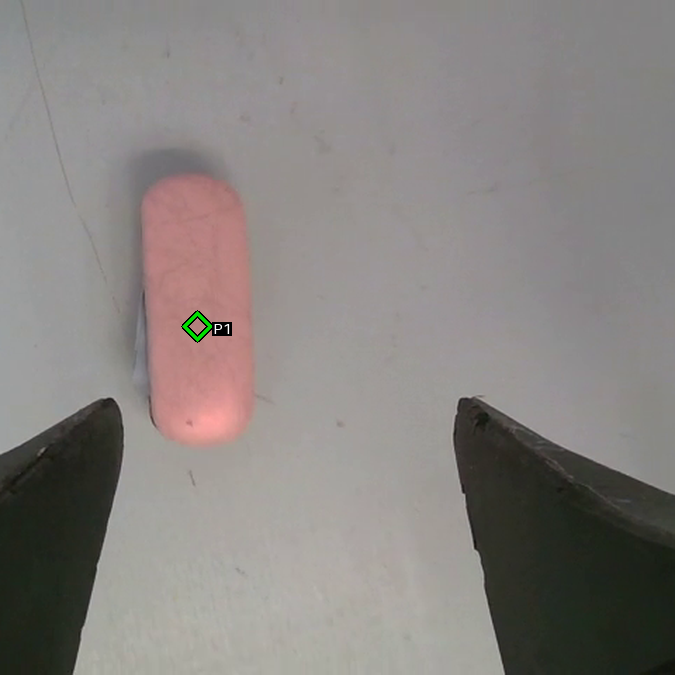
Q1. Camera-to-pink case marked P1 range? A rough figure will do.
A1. approximately 350 mm

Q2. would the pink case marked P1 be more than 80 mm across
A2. no

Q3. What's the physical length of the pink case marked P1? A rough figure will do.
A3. approximately 161 mm

